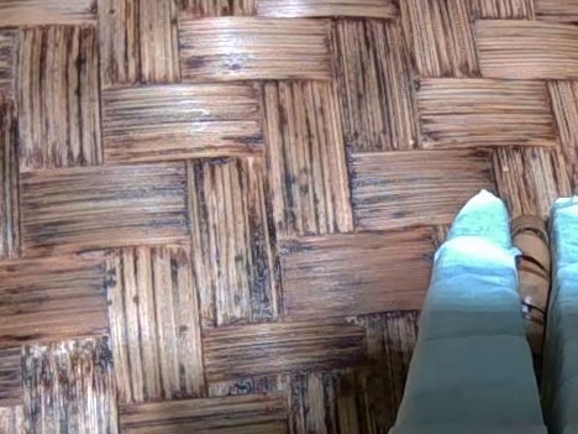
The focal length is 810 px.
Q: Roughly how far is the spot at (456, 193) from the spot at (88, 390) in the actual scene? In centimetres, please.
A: 7.0 cm.
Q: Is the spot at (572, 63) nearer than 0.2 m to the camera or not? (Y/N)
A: Y.
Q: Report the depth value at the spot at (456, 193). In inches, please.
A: 5.7 in.
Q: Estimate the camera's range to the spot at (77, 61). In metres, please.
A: 0.152 m.
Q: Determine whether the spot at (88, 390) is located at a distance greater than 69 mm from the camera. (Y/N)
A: Y.
